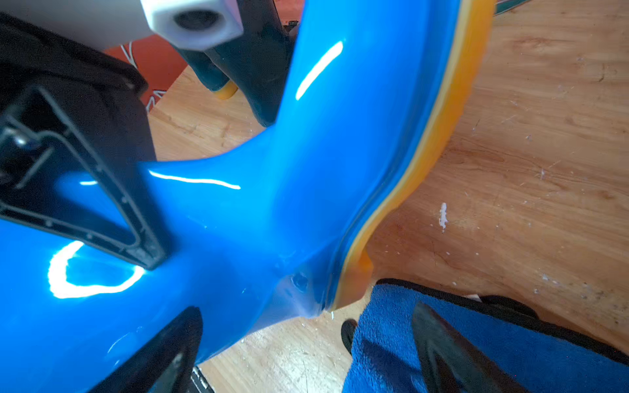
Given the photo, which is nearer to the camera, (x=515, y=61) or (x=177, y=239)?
(x=177, y=239)

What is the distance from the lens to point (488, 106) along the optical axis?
285 millimetres

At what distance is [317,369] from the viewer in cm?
23.2

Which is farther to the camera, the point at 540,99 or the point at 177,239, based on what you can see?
the point at 540,99

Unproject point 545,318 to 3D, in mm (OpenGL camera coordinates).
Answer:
(203, -100, -189)

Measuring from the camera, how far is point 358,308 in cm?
24.1

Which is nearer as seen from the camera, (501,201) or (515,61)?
(501,201)

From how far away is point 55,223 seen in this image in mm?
91

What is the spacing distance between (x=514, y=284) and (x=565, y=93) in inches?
8.88

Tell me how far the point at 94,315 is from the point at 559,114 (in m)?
0.43

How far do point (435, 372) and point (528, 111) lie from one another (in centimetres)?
32.4

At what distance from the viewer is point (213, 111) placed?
51.2 centimetres

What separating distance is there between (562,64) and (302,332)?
0.44 m

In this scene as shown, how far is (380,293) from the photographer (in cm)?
21.7

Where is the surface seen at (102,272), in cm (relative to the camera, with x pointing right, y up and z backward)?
(-9.5, -3.4, -10.1)

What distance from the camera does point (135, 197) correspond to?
0.09 metres

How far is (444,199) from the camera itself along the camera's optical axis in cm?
25.6

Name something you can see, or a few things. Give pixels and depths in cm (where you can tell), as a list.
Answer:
- fuzzy blue cloth (391, 340): 19.4 cm
- boot (272, 204)
